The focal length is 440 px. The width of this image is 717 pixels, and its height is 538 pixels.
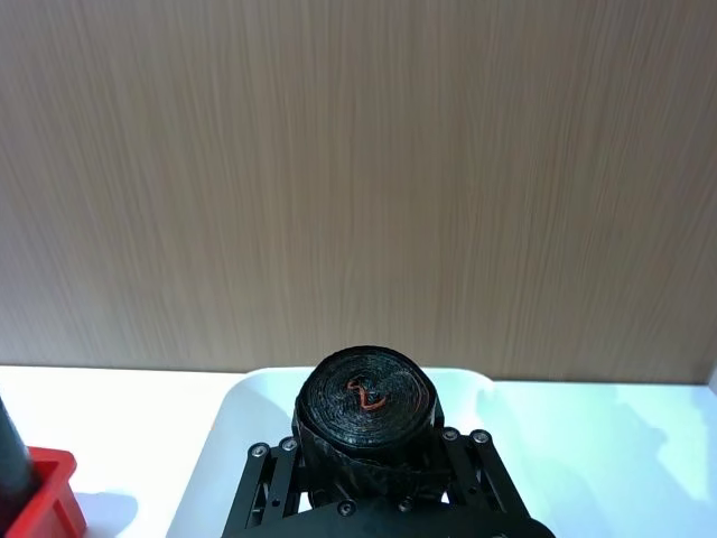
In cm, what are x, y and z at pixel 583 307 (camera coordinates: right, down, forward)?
(22.4, 3.8, 43.4)

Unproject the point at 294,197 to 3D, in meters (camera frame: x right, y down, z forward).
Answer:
(-0.056, -0.065, 0.399)

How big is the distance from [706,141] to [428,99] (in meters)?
0.23

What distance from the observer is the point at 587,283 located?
421mm

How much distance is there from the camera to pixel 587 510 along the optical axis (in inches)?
13.85

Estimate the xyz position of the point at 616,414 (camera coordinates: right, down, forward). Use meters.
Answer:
(0.261, 0.145, 0.438)

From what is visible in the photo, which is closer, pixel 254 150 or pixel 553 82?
pixel 553 82

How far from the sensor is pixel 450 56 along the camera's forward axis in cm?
33.7

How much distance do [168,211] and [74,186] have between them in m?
0.09

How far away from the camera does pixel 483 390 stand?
0.32 metres

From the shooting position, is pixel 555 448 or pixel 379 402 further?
pixel 555 448

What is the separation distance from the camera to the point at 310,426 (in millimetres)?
127

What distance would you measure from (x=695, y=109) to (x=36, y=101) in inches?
21.28

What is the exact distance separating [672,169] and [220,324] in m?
0.45

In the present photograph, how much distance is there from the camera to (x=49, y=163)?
39.9 cm

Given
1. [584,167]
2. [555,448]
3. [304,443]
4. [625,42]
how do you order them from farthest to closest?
[555,448]
[584,167]
[625,42]
[304,443]

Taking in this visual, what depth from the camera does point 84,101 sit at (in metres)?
0.37

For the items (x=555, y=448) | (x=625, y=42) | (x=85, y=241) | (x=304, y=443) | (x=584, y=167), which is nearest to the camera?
(x=304, y=443)

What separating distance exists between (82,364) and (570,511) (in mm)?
528

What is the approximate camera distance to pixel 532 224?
39.6cm

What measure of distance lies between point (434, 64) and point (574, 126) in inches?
4.90

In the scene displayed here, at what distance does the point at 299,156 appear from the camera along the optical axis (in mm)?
381

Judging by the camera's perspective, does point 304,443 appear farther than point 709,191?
No
